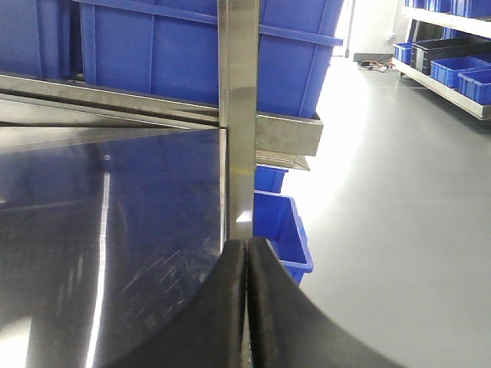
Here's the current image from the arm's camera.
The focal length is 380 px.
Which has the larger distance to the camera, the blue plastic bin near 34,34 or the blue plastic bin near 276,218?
blue plastic bin near 276,218
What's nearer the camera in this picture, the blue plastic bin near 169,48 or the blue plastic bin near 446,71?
blue plastic bin near 169,48
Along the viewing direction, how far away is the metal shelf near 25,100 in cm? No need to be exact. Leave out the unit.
66
